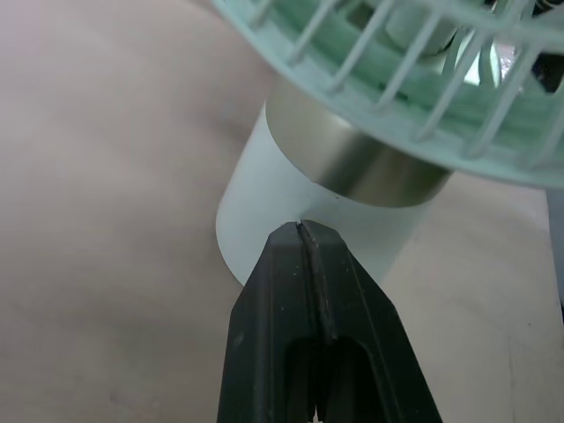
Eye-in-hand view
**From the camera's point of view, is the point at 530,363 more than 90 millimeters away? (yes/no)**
yes

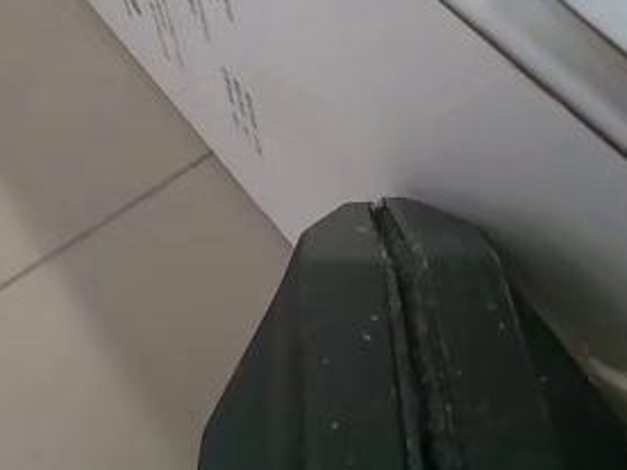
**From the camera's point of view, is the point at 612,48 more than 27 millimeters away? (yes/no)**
yes

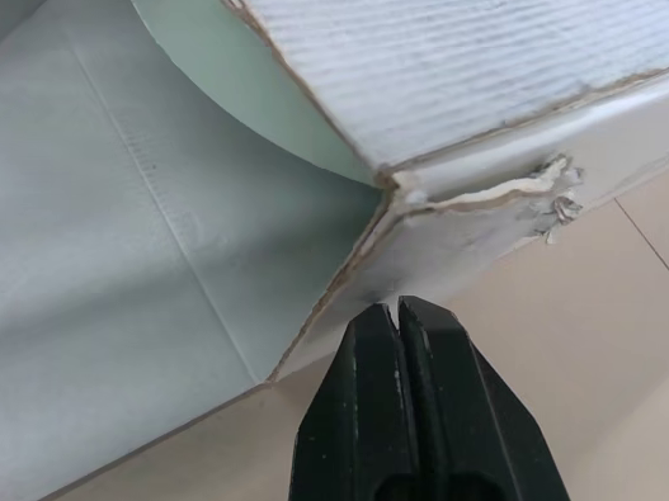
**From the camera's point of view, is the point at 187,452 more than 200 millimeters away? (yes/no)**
no

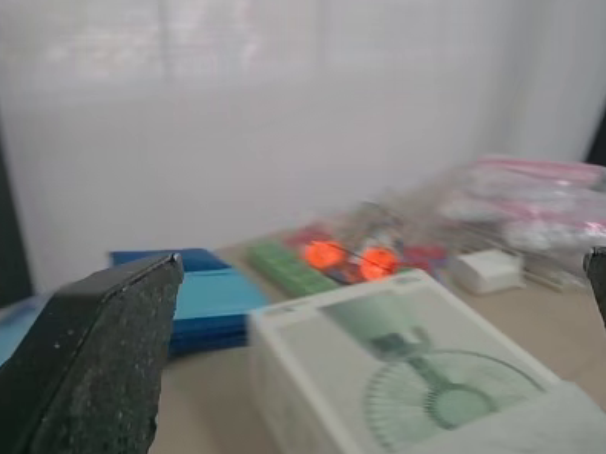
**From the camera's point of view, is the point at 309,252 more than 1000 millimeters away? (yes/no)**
no

